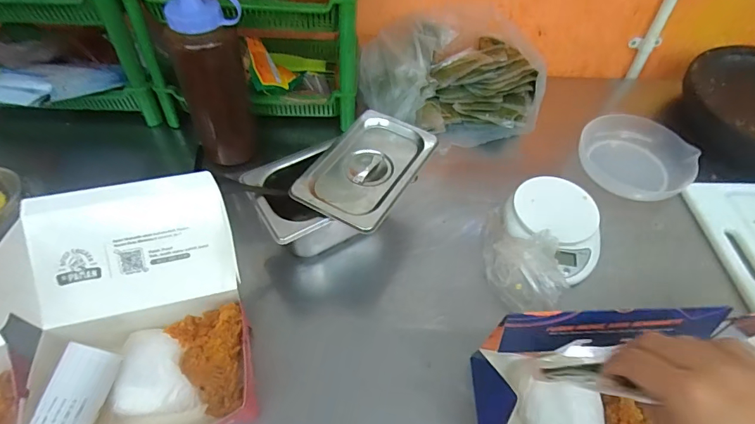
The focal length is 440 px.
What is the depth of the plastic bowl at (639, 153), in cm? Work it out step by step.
Edge pixels: (578, 153), (701, 153)
Physical size ≈ 18.3 cm
Apparent size = 701 - 578 = 123 px
Distance = focal length · physical size / apparent size = 440 · 18.3 / 123 = 65.5 cm
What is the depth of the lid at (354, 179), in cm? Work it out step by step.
Edge pixels: (399, 119), (326, 216)
Physical size ≈ 14.0 cm
Apparent size = √((399 - 326)² + (216 - 119)²) = 121 px
Distance = focal length · physical size / apparent size = 440 · 14.0 / 121 = 50.9 cm
